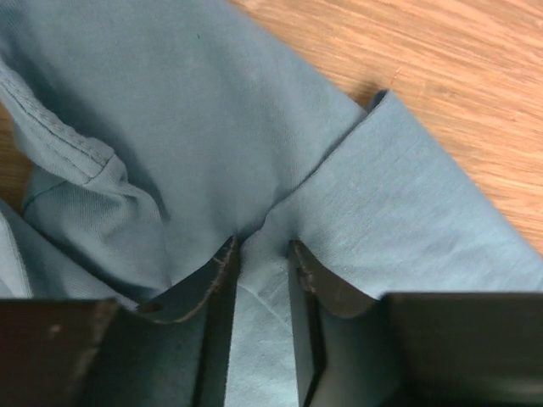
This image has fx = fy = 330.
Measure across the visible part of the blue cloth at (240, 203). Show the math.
Real size ≈ 20.5 cm
Endpoints: (24, 203), (489, 203)
Size in the image = 489 - 24 = 465 px
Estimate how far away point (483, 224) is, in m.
0.169
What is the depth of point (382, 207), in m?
0.148
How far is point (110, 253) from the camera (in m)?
0.115
